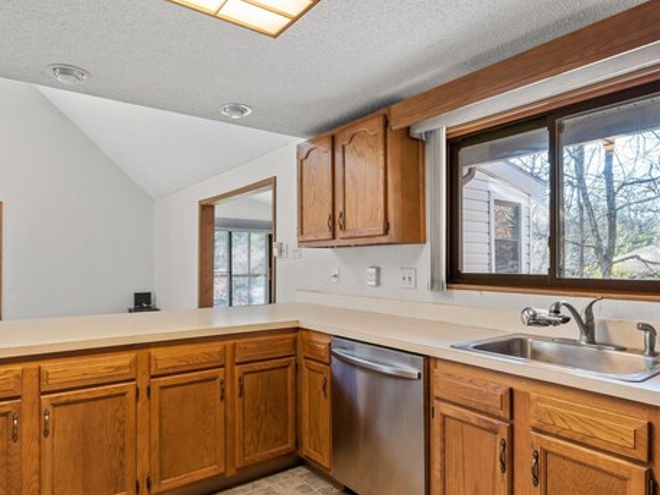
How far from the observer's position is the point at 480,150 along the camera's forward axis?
2563 millimetres

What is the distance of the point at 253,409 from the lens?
2.30m

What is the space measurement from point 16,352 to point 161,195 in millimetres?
5373

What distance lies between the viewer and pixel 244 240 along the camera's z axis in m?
7.53

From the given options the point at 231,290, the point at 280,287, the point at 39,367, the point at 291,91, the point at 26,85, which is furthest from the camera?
the point at 231,290

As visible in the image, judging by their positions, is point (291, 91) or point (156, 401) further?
point (291, 91)

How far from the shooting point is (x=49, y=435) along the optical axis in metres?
1.70

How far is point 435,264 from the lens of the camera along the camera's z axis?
2.49 m

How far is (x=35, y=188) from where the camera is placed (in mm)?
5855

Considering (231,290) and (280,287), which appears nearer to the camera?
(280,287)

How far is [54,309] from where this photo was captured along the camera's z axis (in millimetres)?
5949

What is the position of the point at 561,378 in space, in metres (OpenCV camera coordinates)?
(0.72, 0.41, 1.42)

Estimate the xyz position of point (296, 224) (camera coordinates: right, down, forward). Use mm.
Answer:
(-271, -178, 3402)

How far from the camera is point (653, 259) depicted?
189 cm

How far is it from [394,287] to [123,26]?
1.98 metres

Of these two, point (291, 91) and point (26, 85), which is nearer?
point (291, 91)

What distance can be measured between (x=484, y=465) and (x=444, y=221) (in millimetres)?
1244

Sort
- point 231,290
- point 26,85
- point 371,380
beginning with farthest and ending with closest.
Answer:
1. point 231,290
2. point 26,85
3. point 371,380

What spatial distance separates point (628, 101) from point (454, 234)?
99 cm

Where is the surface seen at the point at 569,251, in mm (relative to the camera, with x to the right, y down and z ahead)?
(1110, 24, 2133)

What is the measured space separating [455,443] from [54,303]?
20.3ft

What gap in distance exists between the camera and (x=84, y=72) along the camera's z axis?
2057mm

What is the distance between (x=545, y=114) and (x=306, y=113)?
1.31m
